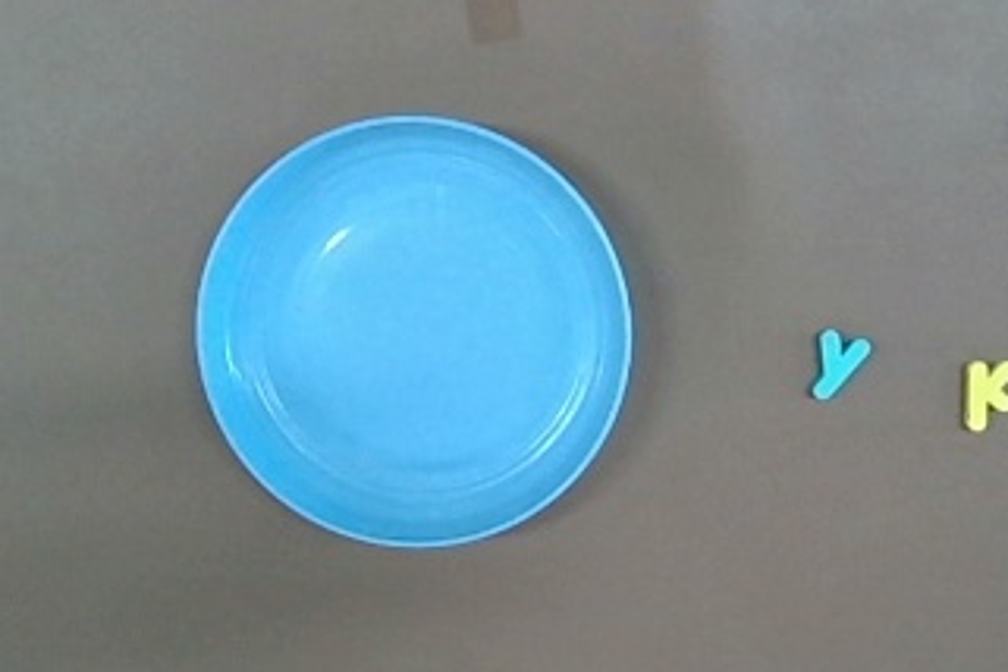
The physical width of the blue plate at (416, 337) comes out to 19.6 cm.
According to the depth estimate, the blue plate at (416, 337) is 57.1 cm from the camera.
